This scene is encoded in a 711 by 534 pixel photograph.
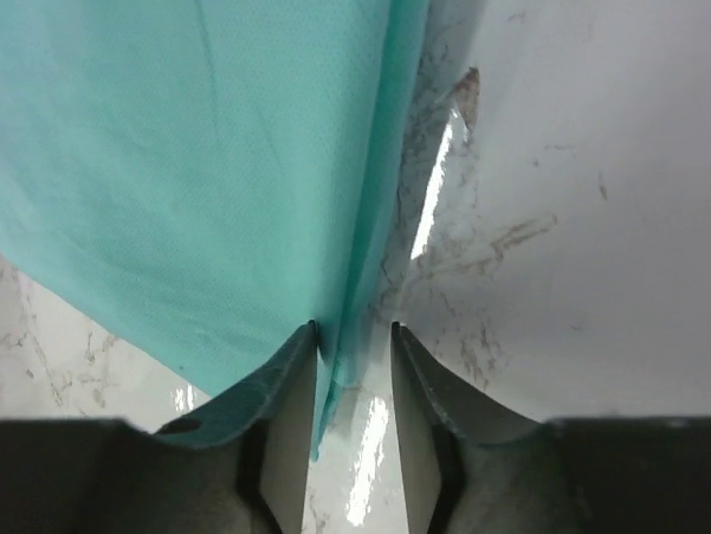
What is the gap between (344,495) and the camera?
195 mm

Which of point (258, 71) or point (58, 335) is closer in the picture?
point (258, 71)

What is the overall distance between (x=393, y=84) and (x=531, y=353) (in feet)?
0.277

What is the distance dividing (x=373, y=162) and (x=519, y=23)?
0.049 meters

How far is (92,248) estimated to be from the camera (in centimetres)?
19.6

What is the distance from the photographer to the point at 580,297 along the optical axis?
0.121 m

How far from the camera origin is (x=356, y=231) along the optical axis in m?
0.137

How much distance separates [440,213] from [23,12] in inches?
6.95

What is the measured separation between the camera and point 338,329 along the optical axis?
0.154 m

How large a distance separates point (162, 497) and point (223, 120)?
0.427ft

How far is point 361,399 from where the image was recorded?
6.80 inches

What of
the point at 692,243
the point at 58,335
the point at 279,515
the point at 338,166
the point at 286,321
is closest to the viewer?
the point at 279,515

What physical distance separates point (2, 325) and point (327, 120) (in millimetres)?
340

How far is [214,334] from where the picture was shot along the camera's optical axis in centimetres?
18.2

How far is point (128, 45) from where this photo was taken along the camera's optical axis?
157mm

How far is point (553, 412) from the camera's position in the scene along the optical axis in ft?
0.442

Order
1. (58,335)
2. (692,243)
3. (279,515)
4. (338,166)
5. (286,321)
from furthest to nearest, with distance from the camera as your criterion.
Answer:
1. (58,335)
2. (286,321)
3. (338,166)
4. (692,243)
5. (279,515)

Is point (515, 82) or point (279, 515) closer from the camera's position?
point (279, 515)

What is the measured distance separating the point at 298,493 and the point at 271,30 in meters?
0.118

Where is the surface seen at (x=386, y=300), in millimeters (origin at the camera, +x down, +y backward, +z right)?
(11, -154, 10)

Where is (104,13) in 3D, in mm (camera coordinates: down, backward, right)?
(-86, -157, -85)

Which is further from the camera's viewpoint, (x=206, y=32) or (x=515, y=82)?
(x=206, y=32)

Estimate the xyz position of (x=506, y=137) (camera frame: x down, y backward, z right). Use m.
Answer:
(-0.033, -0.119, 0.039)
